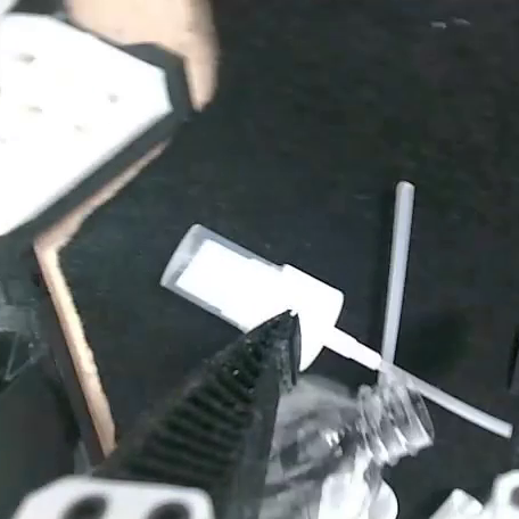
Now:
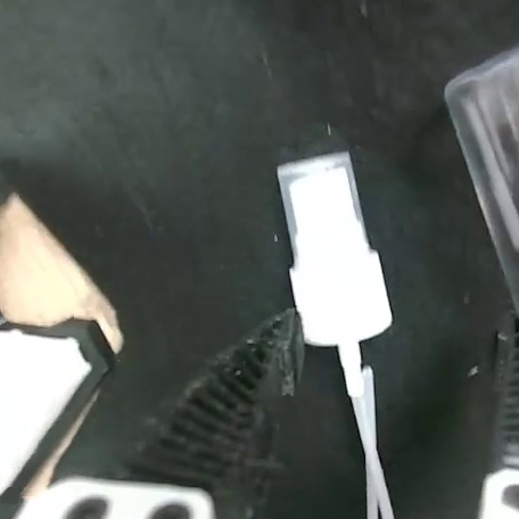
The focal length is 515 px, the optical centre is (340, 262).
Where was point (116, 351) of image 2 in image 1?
[201, 102]
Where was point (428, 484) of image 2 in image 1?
[480, 348]
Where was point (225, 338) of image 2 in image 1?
[332, 128]
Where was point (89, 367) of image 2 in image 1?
[168, 108]
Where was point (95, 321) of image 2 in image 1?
[187, 57]
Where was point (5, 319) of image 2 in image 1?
[75, 18]
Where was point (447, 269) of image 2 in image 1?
out of view
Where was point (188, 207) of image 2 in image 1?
out of view
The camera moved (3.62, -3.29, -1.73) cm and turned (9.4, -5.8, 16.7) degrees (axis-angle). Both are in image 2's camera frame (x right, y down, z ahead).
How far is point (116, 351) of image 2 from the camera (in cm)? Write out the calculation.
In image 1: (201, 102)
Lens distortion: small
Corrected for the turn = (201, 102) rotated by (-9.4, 5.8, -16.7) degrees = (233, 229)
Disparity in y = 229 - 351 = -122 px
Pixels from centre = 229 - 262 = -33 px
Depth = (focal length * move down - pixels from centre * move ahead) / disparity = (515 * (-3.29) - (-33) * (-1.73)) / (-122) = (-1694.35 - 57.09) / (-122) = -1751.44 / (-122) = 14.4 cm
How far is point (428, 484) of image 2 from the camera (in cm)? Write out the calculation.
In image 1: (480, 348)
Lens distortion: small
Corrected for the turn = (480, 348) rotated by (-9.4, 5.8, -16.7) degrees = (577, 386)
Disparity in x = 577 - 428 = 149 px
Pixels from centre = 577 - 340 = 237 px
Depth = (focal length * move right - pixels from centre * move ahead) / disparity = (515 * 3.62 - 237 * (-1.73)) / 149 = (1864.3 - (-410.01)) / 149 = 2274.31 / 149 = 15.3 cm
